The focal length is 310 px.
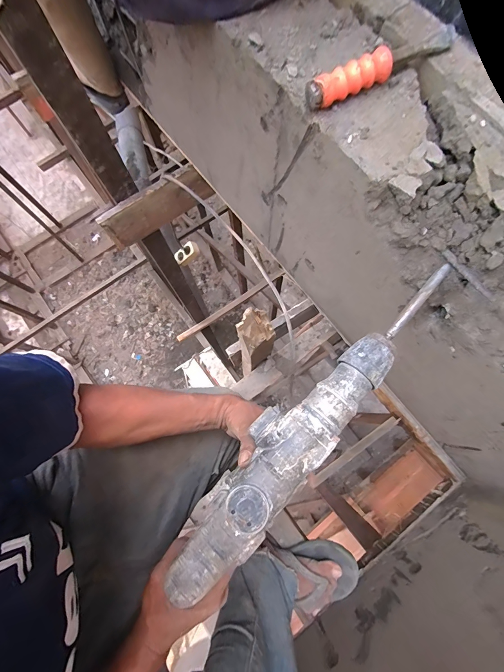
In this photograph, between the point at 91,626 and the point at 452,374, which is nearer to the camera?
the point at 91,626

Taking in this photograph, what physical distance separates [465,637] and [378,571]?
21.5cm

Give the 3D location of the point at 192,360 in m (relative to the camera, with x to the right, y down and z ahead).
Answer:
(-0.328, 0.136, 1.716)

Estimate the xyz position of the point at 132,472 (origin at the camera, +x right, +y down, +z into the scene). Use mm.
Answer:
(-173, 198, 450)

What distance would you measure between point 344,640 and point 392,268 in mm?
599

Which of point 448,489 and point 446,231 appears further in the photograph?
point 448,489

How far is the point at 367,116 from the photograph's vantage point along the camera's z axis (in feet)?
1.26

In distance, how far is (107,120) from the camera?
2.08 m

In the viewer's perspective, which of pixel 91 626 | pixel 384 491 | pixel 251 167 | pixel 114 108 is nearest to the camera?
pixel 91 626

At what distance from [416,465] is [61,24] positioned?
2.18 metres

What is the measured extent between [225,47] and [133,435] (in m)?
0.55

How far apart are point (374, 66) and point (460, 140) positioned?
133 millimetres

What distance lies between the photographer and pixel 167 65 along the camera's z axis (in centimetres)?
61.4

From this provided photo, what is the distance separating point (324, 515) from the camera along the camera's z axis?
1664mm

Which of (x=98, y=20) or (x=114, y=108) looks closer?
(x=98, y=20)

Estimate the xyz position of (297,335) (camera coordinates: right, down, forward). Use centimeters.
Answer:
(10.9, -0.1, 73.1)

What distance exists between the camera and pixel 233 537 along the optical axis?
1.054ft

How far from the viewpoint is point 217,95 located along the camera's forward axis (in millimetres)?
537

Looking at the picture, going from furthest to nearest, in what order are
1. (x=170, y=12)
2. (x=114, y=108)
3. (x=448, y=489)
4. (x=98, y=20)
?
1. (x=114, y=108)
2. (x=98, y=20)
3. (x=448, y=489)
4. (x=170, y=12)

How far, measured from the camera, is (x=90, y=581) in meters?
0.37

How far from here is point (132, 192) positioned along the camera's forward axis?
32.71 inches

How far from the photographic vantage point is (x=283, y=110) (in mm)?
415

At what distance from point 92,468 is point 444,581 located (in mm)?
557
